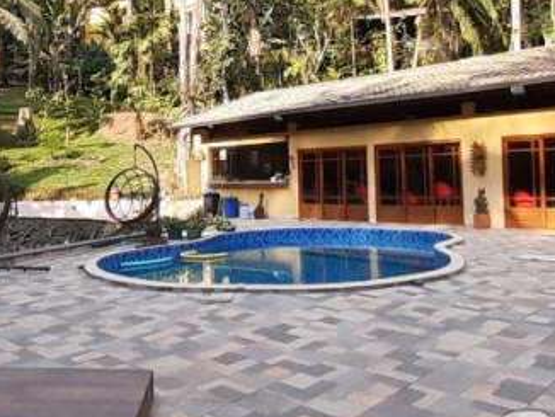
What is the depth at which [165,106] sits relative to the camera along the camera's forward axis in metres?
24.8

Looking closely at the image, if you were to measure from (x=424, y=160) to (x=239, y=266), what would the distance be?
584 cm

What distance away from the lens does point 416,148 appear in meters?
14.1

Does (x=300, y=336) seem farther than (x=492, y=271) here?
No

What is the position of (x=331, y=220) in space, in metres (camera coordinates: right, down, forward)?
(1.49, 0.28, 15.78)

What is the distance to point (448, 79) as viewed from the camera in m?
13.3

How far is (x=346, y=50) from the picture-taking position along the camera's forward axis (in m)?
26.3

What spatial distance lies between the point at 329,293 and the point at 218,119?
10.5 meters

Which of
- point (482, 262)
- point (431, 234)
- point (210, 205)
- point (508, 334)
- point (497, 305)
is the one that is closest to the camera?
point (508, 334)

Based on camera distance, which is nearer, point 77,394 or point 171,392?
point 77,394

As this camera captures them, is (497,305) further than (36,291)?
No

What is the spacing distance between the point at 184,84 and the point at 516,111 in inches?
479

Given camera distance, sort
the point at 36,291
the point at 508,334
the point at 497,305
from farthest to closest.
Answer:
the point at 36,291 → the point at 497,305 → the point at 508,334

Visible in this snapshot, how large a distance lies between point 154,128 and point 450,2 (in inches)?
524

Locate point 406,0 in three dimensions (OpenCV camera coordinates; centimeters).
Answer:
(534, -869, 2267)

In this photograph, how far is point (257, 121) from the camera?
17.3 meters

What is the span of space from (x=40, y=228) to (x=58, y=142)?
10.9 metres

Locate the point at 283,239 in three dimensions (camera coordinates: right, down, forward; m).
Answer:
(0.13, 0.68, 13.21)

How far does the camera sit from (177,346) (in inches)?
197

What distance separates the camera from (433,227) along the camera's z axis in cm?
1340

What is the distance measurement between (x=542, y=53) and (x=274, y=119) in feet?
23.9

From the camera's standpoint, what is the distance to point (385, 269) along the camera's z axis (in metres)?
10.1

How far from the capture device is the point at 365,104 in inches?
537
